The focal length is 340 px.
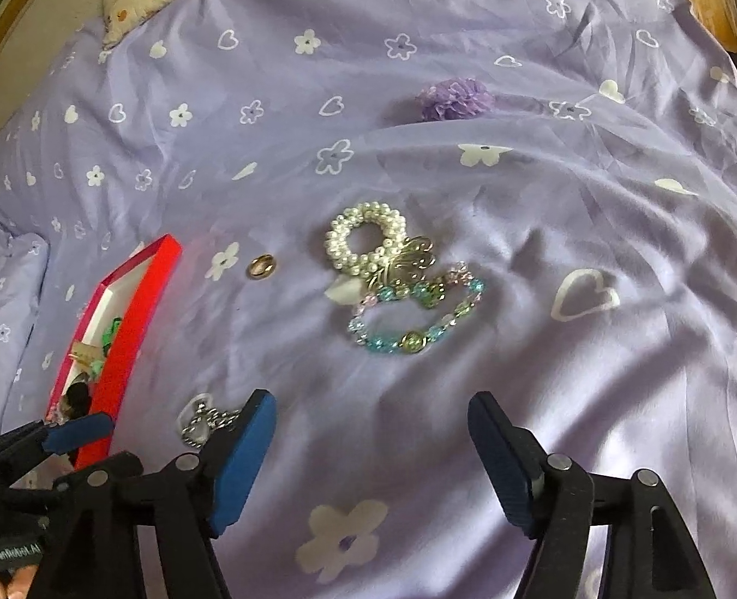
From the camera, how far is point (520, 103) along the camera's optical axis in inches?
10.91

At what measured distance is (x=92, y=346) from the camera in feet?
1.06

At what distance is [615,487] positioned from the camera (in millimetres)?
59

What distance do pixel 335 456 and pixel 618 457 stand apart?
122 millimetres

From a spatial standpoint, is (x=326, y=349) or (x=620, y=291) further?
(x=326, y=349)

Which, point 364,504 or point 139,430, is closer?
point 364,504

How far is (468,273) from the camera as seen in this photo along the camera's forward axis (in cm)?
18.1

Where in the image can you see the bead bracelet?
(417, 315)

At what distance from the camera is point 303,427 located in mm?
159

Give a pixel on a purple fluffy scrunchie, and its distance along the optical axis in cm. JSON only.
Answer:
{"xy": [451, 96], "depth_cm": 26.8}

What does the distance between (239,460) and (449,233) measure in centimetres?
17.0

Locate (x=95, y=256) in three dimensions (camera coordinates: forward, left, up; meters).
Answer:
(0.495, 0.534, 0.087)

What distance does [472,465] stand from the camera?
0.11 m

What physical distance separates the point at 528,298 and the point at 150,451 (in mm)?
261

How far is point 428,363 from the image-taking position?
15.7 cm

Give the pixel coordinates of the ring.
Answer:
[261, 265]

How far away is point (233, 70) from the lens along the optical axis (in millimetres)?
418

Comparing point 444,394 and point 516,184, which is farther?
point 516,184

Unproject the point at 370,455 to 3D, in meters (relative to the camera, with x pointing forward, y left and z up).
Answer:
(0.137, -0.001, -0.069)

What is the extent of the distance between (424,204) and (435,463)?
0.541 feet
